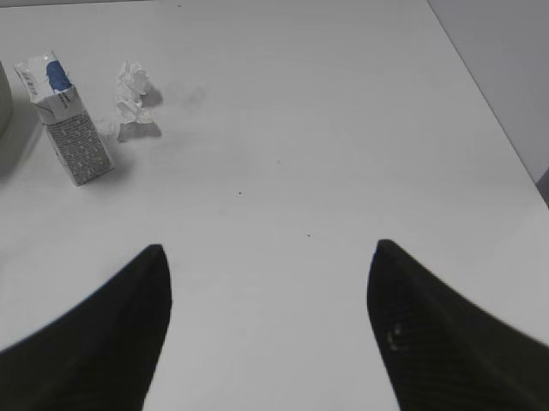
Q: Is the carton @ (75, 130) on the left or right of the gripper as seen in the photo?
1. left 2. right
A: 1
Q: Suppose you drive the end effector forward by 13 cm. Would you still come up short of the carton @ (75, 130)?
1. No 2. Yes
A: 2
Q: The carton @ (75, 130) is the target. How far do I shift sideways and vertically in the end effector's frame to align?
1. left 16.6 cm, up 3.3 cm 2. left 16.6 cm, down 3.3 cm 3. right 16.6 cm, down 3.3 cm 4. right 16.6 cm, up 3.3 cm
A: 2
